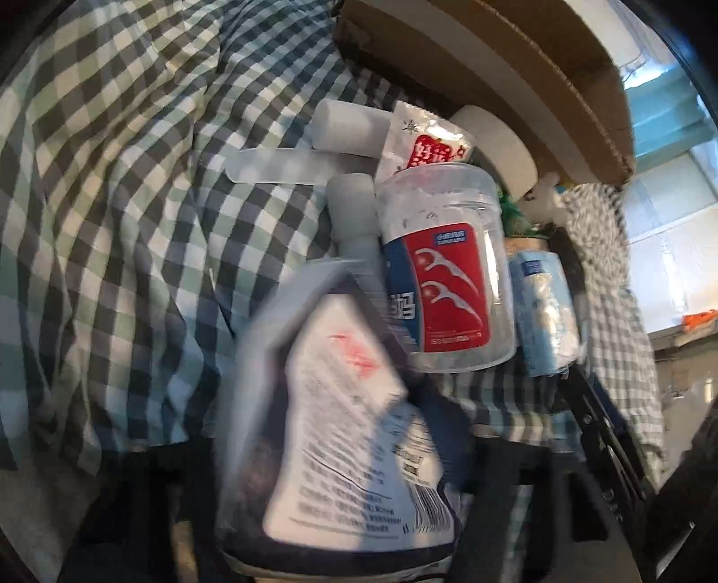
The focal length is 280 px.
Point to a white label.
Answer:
(341, 426)

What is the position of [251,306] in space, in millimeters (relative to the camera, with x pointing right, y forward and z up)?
(-41, 113, 0)

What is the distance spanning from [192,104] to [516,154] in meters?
0.19

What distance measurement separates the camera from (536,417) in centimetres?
16.8

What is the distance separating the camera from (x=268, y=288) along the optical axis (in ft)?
0.38

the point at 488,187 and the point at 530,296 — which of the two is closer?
the point at 488,187

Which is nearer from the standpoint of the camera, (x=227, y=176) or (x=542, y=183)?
(x=227, y=176)

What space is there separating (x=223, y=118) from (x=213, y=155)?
0.02 meters

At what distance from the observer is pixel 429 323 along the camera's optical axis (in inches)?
4.61

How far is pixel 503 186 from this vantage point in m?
0.15

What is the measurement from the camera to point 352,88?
145 mm

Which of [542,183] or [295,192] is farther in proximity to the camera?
[542,183]

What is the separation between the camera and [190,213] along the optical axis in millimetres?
102

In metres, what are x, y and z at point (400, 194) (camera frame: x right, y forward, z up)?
(0.024, 0.119, 0.052)

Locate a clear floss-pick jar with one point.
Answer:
(444, 278)

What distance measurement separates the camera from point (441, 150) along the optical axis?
12.8cm

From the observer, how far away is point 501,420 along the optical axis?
0.522ft

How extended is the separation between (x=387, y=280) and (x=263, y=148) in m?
0.09

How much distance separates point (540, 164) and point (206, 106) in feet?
0.85
